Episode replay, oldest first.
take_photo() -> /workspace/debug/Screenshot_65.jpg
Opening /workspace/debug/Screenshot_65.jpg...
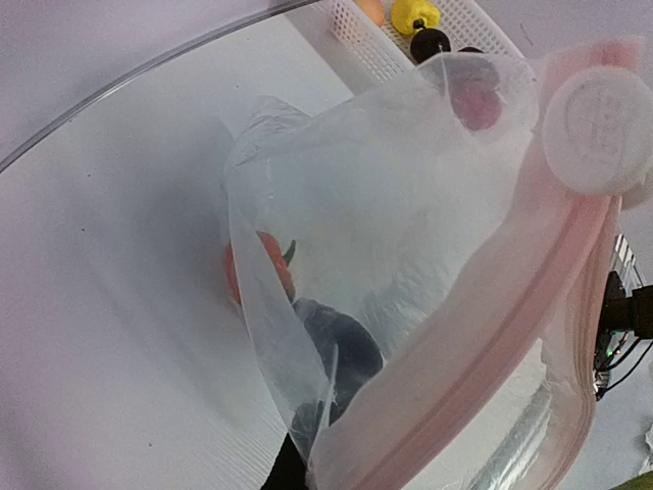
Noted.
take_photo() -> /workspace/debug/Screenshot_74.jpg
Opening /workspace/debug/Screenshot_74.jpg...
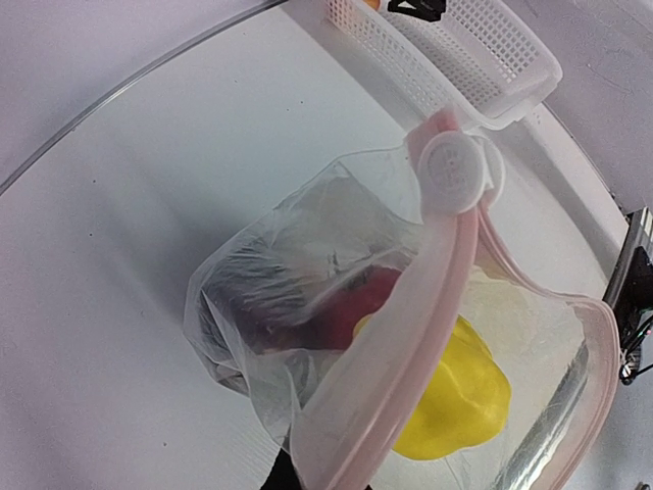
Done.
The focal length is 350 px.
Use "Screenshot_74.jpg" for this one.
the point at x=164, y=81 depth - 39.5 cm
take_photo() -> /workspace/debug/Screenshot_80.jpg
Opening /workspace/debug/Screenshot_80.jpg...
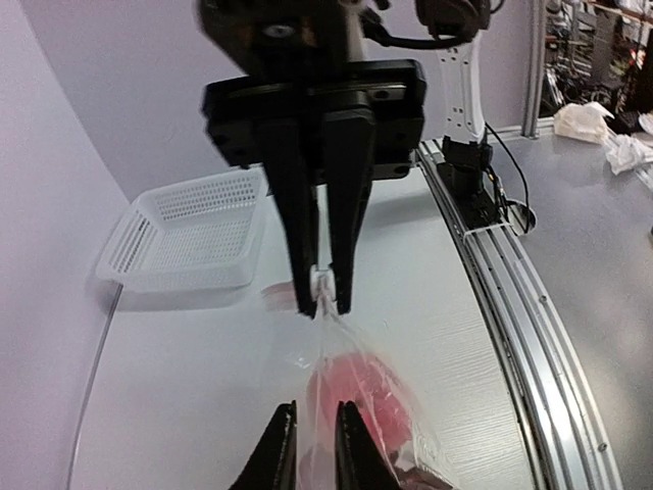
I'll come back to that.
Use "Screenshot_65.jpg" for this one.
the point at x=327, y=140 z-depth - 40.8 cm
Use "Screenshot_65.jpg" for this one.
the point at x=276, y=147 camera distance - 39.7 cm
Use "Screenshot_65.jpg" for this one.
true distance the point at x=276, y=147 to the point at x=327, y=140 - 6.1 cm
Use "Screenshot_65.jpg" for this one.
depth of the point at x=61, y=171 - 33.0 cm
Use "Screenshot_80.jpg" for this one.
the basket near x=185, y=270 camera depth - 54.0 cm
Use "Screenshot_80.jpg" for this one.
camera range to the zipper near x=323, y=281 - 14.1 cm
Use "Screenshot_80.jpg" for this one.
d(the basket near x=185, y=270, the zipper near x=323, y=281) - 45.7 cm
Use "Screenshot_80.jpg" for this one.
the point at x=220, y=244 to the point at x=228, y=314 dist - 18.2 cm
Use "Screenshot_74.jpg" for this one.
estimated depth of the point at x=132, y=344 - 31.4 cm
